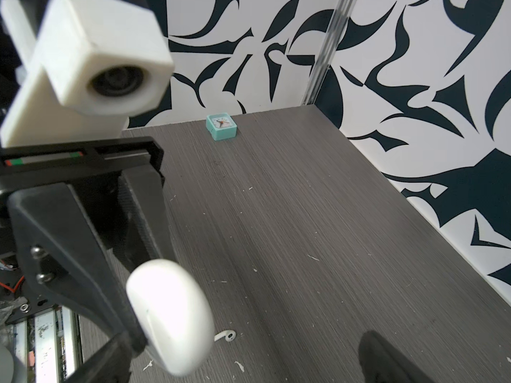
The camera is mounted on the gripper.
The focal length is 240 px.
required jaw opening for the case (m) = 0.029
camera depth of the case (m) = 0.095
